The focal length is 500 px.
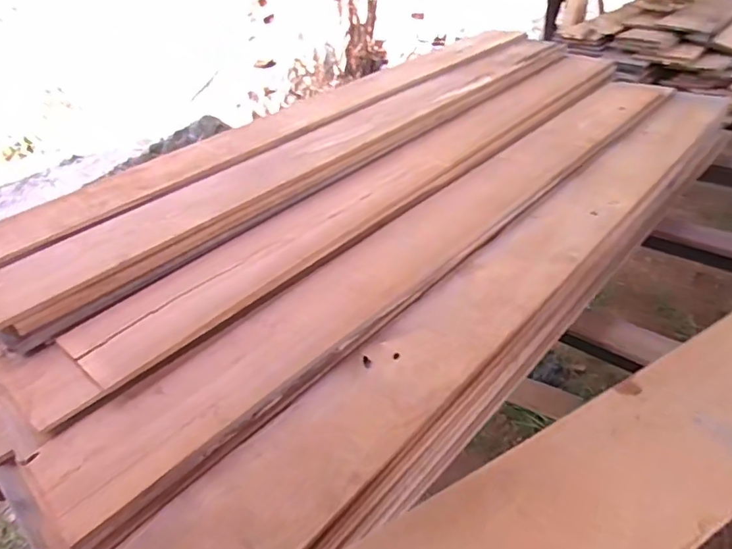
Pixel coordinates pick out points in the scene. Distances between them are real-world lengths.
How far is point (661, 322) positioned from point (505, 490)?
2.29m

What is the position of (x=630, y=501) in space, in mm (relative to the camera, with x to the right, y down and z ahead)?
(308, 267, 613)

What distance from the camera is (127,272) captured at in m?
1.02

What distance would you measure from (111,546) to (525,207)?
112.0cm

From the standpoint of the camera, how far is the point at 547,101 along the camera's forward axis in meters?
1.83

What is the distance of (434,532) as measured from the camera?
565 mm

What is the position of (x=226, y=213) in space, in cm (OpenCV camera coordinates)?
(-33.2, -14.4, 115.9)

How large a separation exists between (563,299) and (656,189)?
585 mm

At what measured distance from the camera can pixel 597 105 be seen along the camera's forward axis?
1.77 metres

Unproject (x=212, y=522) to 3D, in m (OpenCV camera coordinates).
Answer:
(-0.210, 0.338, 0.668)

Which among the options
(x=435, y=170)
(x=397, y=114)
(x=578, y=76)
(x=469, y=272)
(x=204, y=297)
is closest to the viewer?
(x=204, y=297)

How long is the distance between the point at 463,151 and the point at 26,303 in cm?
119.4

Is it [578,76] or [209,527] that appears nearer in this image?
[209,527]

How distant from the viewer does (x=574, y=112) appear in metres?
1.74

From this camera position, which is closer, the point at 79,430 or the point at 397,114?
the point at 79,430

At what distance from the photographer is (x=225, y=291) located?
1.00 meters

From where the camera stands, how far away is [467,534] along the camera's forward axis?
0.56m

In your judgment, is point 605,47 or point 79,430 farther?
point 605,47

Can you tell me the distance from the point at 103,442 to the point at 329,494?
1.206 ft

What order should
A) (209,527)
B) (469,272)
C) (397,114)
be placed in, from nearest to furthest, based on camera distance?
1. (209,527)
2. (469,272)
3. (397,114)

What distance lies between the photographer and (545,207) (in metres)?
1.34

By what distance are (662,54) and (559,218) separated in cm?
156.1

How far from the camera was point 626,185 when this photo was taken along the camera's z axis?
1403 mm
